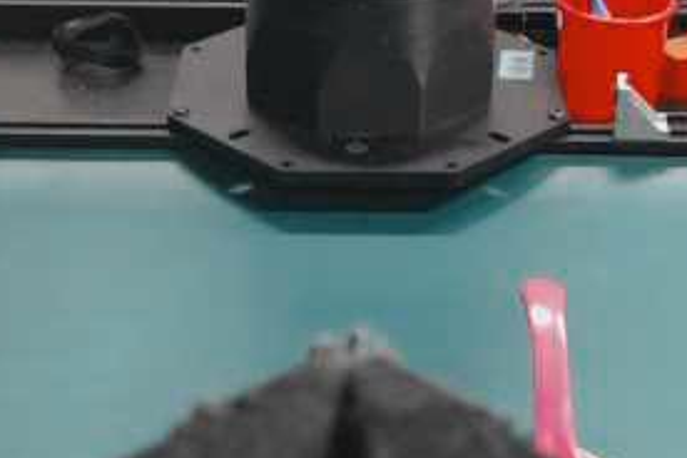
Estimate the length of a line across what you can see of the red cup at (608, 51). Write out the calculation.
Actual size ~ 5.4 cm
Edges: (558, 51), (663, 51)
Size in pixels = 663 - 558 = 105 px
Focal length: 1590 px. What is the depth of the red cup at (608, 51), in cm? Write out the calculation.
Distance from the camera = focal length * actual size / size in pixels = 1590 * 5.4 / 105 = 81.8 cm
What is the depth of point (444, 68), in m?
0.747
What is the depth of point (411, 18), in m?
0.728
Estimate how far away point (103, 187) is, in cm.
76.8
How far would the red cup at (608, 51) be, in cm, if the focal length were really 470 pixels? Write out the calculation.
Distance from the camera = focal length * actual size / size in pixels = 470 * 5.4 / 105 = 24.2 cm
